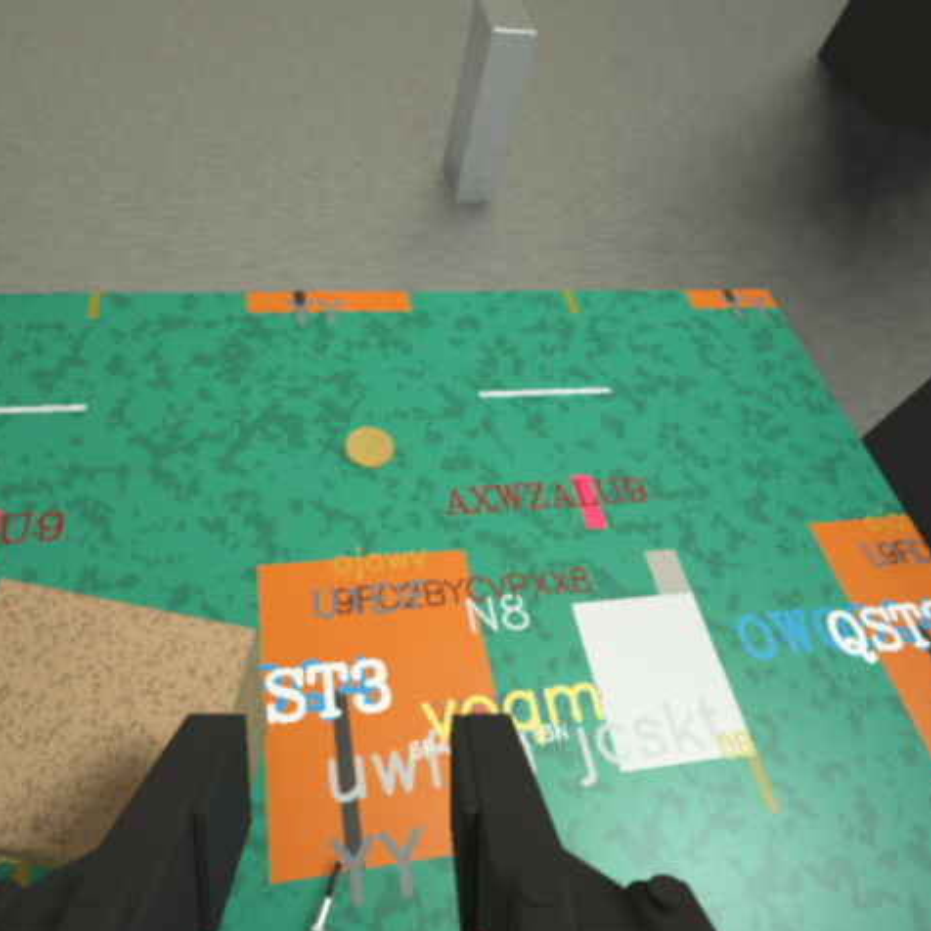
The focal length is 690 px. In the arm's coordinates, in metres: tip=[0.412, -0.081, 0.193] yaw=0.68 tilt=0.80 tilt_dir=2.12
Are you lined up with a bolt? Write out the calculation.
Bolt: at (327, 900)
Going straight down, the gripper lands at: (324, 839)
Error right in the picture ~ 0.002 m
Error up in the picture ~ -0.017 m
Picture right, in the arm's axes = (cos(yaw), sin(yaw)) = (cos(0.68), sin(0.68)) = (0.778, 0.629)
Picture up, in the arm's axes = (-sin(yaw), cos(yaw)) = (-0.629, 0.778)
Move = error right * picture right + error up * picture up = 0.002 * (0.778, 0.629) + (-0.017) * (-0.629, 0.778) = (0.012, -0.012) m
Goal = tip + move = (0.412, -0.081) + (0.012, -0.012) = (0.424, -0.093) m
Length of the move = sqrt(0.012**2 + (-0.012)**2) = 0.017 m
Lined up (within 0.02 m)? 0.017 < 0.02, so yes
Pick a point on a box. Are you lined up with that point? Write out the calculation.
Box: at (63, 720)
Going straight down, the gripper lands at: (324, 839)
Error right in the picture ~ -0.059 m
Error up in the picture ~ 0.012 m
Picture right, in the arm's axes = (cos(yaw), sin(yaw)) = (cos(0.68), sin(0.68)) = (0.778, 0.629)
Picture up, in the arm's axes = (-sin(yaw), cos(yaw)) = (-0.629, 0.778)
Move = error right * picture right + error up * picture up = -0.059 * (0.778, 0.629) + 0.012 * (-0.629, 0.778) = (-0.053, -0.028) m
Goal = tip + move = (0.412, -0.081) + (-0.053, -0.028) = (0.359, -0.109) m
Length of the move = sqrt((-0.053)**2 + (-0.028)**2) = 0.060 m
Lined up (within 0.02 m)? 0.060 >= 0.02, so no
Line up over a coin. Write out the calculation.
Coin: at (368, 448)
Going straight down, the gripper lands at: (324, 839)
Error right in the picture ~ 0.011 m
Error up in the picture ~ 0.156 m
Picture right, in the arm's axes = (cos(yaw), sin(yaw)) = (cos(0.68), sin(0.68)) = (0.778, 0.629)
Picture up, in the arm's axes = (-sin(yaw), cos(yaw)) = (-0.629, 0.778)
Move = error right * picture right + error up * picture up = 0.011 * (0.778, 0.629) + 0.156 * (-0.629, 0.778) = (-0.090, 0.128) m
Goal = tip + move = (0.412, -0.081) + (-0.090, 0.128) = (0.322, 0.047) m
Length of the move = sqrt((-0.090)**2 + 0.128**2) = 0.156 m
Lined up to begin with (within 0.02 m)? 0.156 >= 0.02, so no
